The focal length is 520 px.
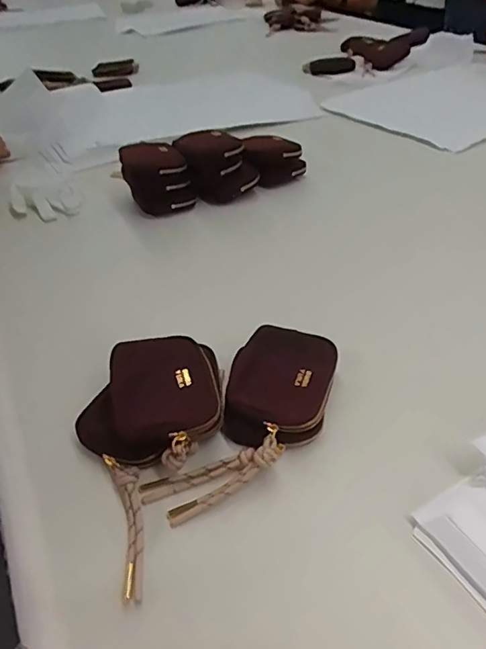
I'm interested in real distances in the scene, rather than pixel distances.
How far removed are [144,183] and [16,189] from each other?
8.18 inches

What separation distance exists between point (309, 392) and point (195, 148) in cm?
46.0

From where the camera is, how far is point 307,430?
0.433 meters

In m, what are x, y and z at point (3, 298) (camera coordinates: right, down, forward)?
(-0.301, -0.033, 0.648)

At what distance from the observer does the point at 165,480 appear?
0.419 meters

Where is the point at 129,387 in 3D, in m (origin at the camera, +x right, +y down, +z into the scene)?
(-0.100, 0.055, 0.453)

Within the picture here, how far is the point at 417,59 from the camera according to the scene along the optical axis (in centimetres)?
137.9

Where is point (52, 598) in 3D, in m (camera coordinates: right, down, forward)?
(-0.141, 0.202, 0.380)

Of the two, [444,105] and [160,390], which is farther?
[444,105]

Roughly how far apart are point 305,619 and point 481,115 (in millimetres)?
1130

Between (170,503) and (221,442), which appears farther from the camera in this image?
(221,442)

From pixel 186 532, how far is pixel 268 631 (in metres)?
0.092

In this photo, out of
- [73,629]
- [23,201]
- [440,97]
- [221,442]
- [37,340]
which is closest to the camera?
[73,629]

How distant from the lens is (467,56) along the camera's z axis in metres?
1.383

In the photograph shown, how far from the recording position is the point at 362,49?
1.431 m

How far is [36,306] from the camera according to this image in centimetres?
69.1

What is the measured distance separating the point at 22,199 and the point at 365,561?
2.307 feet

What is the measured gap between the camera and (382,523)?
1.342ft

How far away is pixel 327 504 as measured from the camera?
404 mm

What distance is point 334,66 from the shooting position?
133.5cm

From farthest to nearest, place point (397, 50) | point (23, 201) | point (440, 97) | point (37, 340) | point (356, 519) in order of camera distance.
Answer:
point (397, 50) > point (440, 97) > point (23, 201) > point (37, 340) > point (356, 519)

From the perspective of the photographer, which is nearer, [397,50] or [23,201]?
[23,201]

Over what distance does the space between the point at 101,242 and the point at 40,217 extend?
0.385 ft
